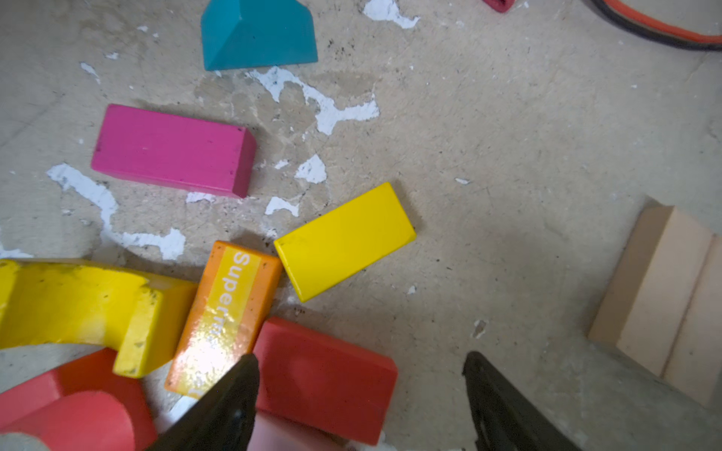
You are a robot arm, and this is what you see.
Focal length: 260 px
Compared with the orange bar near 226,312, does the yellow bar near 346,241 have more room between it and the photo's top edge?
no
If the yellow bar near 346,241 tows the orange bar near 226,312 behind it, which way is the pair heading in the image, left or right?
right
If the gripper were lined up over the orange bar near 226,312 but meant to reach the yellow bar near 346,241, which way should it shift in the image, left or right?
right
